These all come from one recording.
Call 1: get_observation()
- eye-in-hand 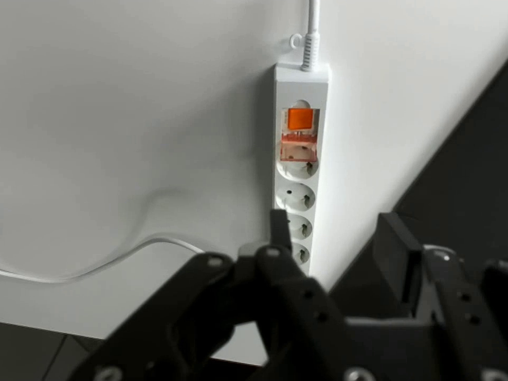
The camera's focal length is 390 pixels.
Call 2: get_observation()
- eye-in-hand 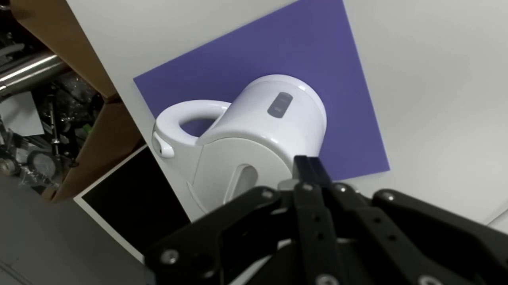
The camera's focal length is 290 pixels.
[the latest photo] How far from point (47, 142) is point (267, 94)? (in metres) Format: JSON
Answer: {"result_m": 0.969}
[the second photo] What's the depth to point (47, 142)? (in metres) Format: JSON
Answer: {"result_m": 0.981}
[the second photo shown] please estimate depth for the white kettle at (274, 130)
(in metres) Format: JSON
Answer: {"result_m": 0.259}
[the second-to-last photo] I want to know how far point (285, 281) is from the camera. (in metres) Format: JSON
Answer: {"result_m": 0.103}
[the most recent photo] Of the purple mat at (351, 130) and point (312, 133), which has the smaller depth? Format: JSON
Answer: {"result": "point (312, 133)"}
